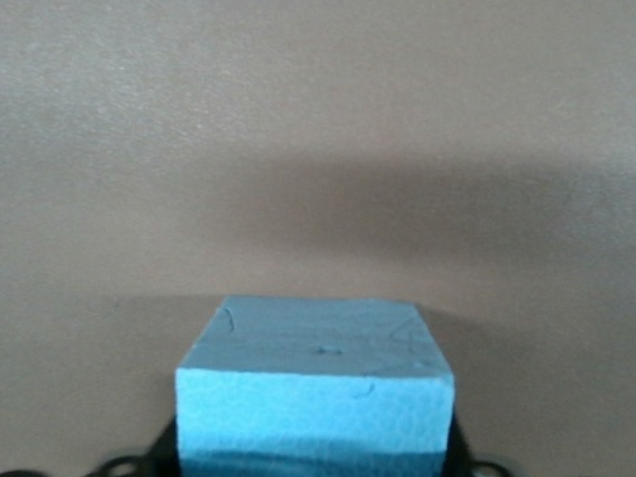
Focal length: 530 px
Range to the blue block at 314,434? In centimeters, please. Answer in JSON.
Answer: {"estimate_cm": 11.6}
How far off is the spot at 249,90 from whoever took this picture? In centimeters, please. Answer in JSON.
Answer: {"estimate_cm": 15.8}
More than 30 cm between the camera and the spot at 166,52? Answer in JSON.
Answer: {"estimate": false}
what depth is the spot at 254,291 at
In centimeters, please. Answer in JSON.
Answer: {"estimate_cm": 16.8}
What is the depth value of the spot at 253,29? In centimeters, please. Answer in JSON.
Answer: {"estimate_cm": 15.5}
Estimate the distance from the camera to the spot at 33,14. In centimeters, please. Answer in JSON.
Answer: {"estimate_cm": 15.5}
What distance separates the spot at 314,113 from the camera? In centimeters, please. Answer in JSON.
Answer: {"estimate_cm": 15.9}
